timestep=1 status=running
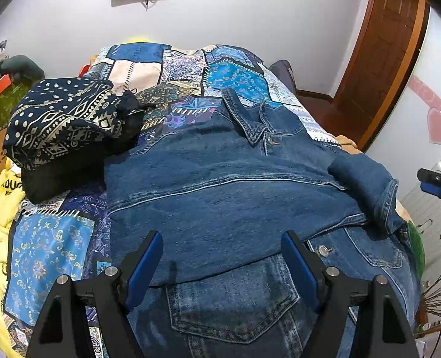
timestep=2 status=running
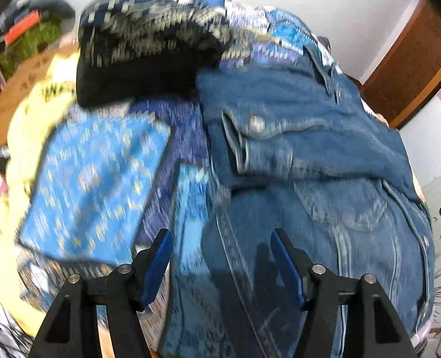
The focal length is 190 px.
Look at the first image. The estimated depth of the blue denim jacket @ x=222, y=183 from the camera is 0.23 m.
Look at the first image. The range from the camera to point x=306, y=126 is 0.44 m.
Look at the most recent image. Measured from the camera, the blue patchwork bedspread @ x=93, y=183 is 0.18 m away.
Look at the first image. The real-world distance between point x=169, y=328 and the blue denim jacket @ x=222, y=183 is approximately 0.17 m.
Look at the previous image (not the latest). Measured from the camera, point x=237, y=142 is 0.30 m away.
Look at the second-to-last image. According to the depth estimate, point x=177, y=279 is 0.15 m from the camera.
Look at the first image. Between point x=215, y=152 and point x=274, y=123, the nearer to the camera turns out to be point x=215, y=152.
